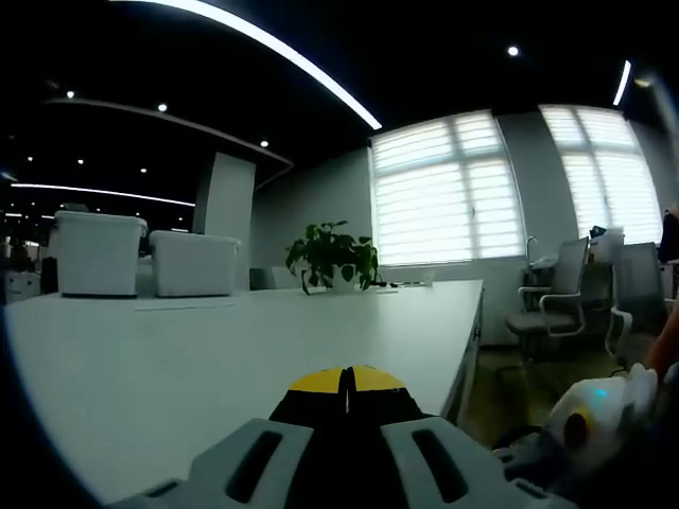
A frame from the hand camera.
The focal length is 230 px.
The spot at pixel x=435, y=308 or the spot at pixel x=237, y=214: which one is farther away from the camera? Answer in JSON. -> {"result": "spot at pixel x=237, y=214"}
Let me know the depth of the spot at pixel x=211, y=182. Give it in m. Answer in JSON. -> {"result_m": 2.7}
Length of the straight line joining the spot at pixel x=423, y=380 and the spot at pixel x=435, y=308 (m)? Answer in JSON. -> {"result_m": 0.3}
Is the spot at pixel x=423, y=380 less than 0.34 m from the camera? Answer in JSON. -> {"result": true}
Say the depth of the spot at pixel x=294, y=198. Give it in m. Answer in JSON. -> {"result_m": 3.8}
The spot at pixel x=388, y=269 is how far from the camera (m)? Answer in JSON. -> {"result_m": 2.7}
